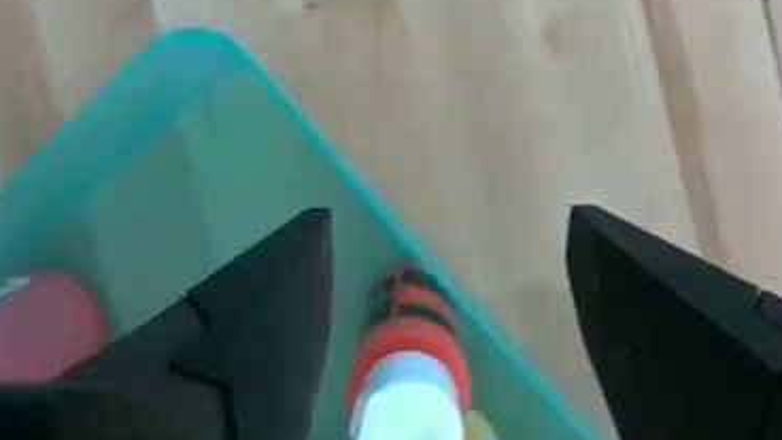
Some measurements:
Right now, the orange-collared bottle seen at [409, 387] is 69 millimeters from the gripper tips.
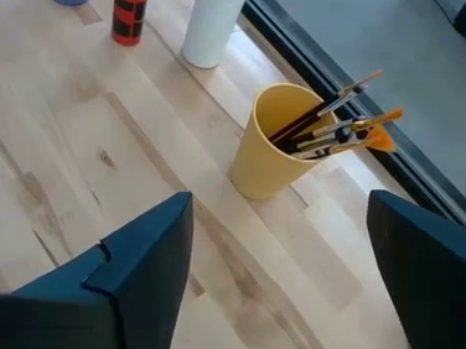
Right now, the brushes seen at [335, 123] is 242 millimeters from the gripper tips.
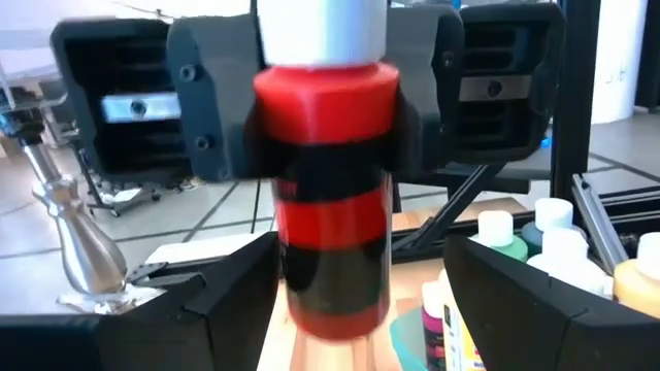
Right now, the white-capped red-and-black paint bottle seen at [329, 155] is 47 millimeters from the gripper tips.
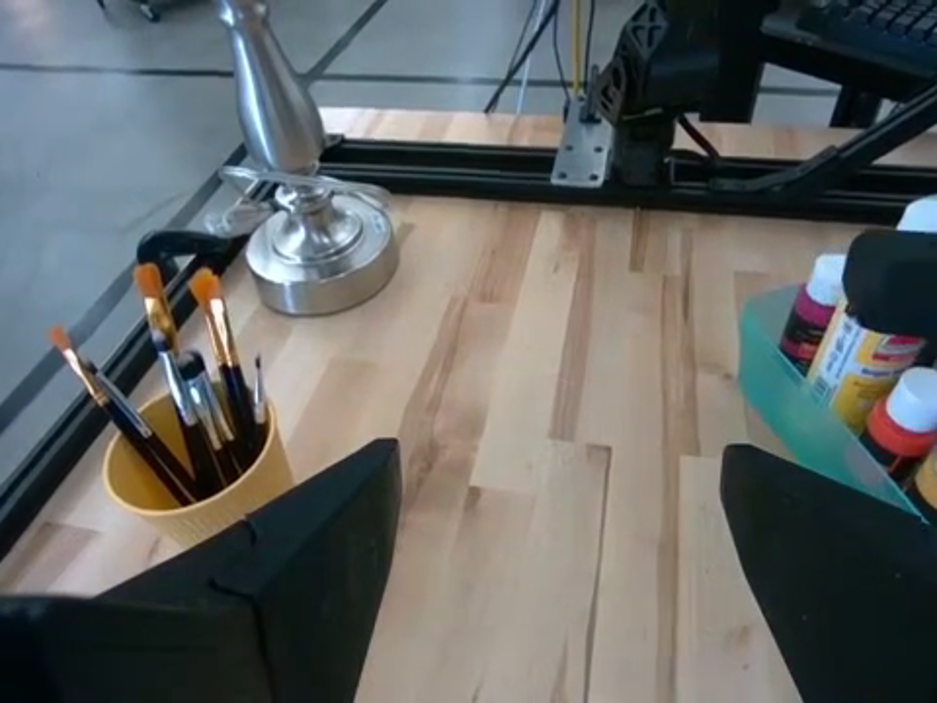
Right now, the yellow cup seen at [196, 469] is 291 millimeters from the gripper tips.
